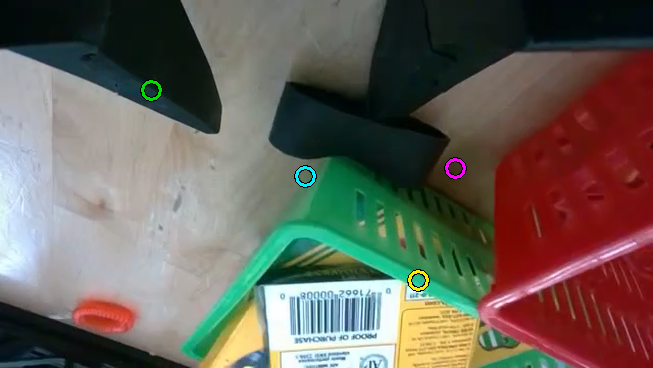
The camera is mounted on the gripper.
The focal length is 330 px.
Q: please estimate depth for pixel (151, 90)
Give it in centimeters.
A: 7.3 centimetres
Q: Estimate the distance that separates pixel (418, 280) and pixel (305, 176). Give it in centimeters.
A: 7.1 centimetres
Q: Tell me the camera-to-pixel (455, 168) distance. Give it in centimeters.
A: 12.2 centimetres
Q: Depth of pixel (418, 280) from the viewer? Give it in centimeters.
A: 7.8 centimetres
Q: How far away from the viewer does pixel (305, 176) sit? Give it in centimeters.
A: 13.7 centimetres
